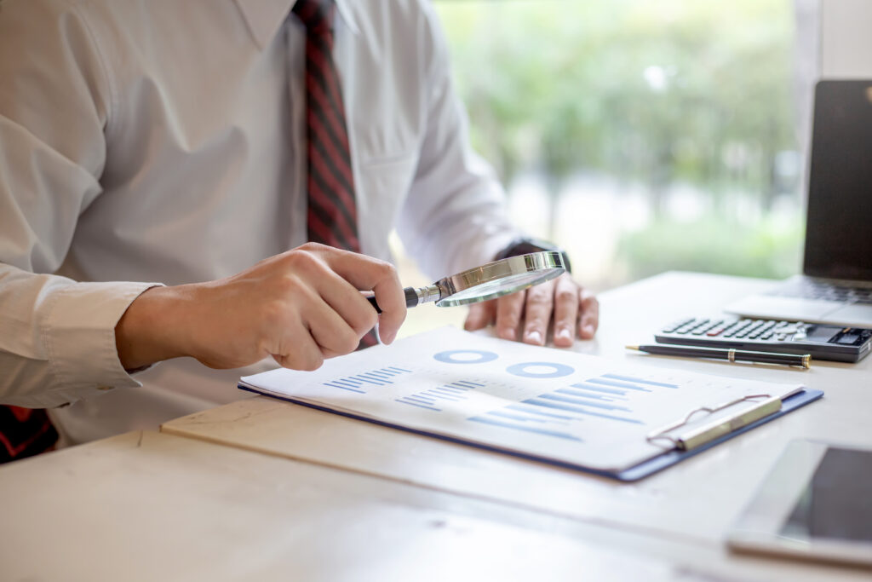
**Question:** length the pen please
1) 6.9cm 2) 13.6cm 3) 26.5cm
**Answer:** 2)

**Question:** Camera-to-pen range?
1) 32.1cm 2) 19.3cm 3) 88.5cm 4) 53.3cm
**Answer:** 3)

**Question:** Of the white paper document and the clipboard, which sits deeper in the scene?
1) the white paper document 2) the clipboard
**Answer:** 1)

